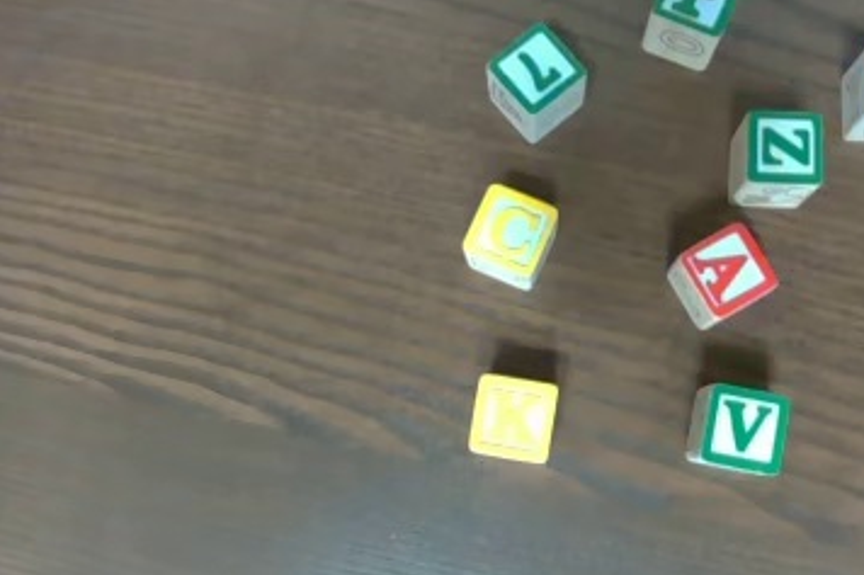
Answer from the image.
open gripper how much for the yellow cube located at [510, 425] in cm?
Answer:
3.0 centimeters
